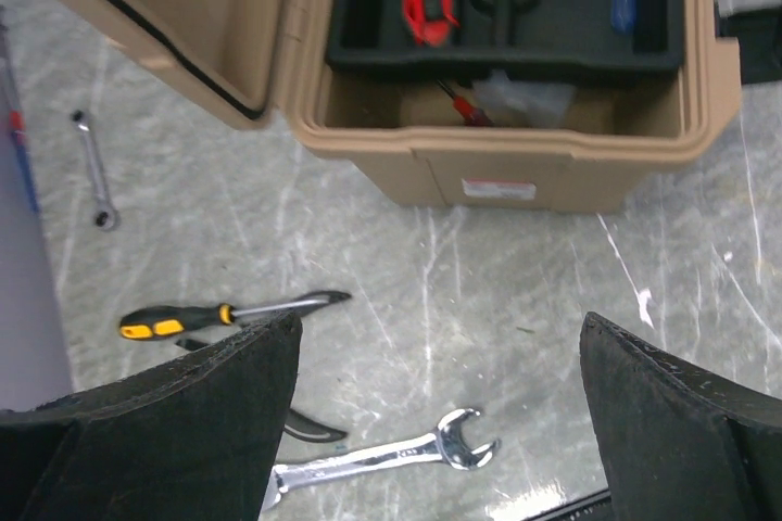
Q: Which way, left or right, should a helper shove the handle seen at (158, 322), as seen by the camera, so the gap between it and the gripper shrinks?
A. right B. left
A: A.
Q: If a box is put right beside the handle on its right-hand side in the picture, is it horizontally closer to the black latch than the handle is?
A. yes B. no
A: A.
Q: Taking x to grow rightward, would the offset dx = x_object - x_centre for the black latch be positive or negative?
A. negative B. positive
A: B.
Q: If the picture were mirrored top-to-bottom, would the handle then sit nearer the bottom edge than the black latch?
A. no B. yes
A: A.
